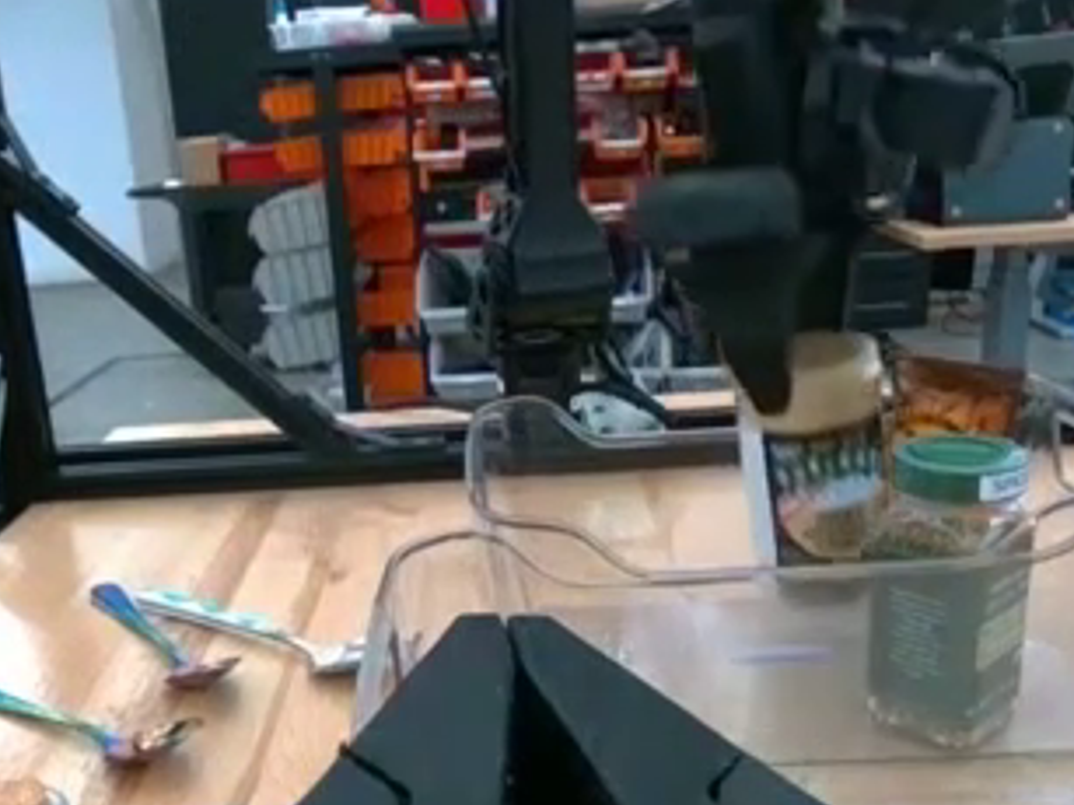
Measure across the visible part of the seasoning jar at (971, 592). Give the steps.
Real size ≈ 5.1 cm
Edge pixels: (875, 583), (1025, 598)
Apparent size = √((1025 − 875)² + (598 − 583)²) = 151 px
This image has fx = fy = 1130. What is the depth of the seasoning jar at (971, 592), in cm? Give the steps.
Distance = focal length × real size ÷ apparent size = 1130 × 5.1 ÷ 151 = 38.2 cm
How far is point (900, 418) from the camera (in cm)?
45.0
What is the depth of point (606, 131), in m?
2.220
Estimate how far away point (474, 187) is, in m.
2.513
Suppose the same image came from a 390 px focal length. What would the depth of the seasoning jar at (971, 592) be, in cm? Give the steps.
Distance = focal length × real size ÷ apparent size = 390 × 5.1 ÷ 151 = 13.2 cm
